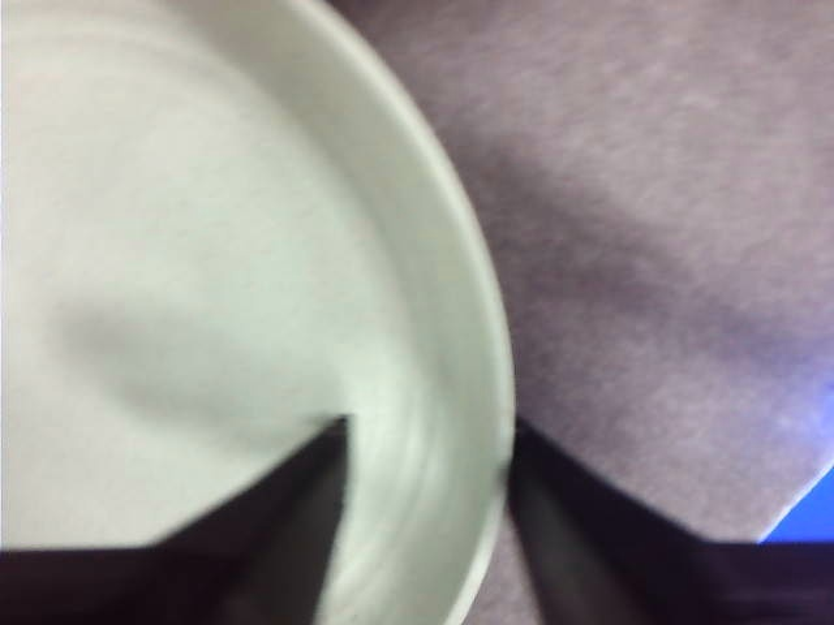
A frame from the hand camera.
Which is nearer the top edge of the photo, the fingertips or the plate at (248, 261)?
the plate at (248, 261)
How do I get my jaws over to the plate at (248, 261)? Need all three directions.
left 0.039 metres, then up 0.037 metres, then forward 0.011 metres
